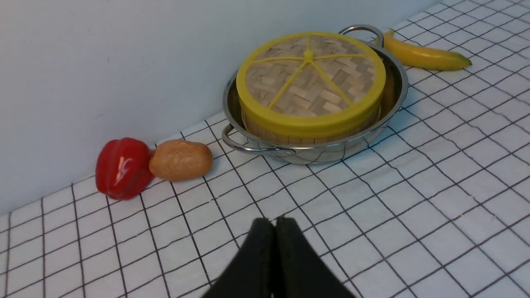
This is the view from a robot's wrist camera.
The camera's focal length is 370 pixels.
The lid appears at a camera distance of fifty-two centimetres.
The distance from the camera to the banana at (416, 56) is sixty-five centimetres.
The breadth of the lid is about twenty-one centimetres.
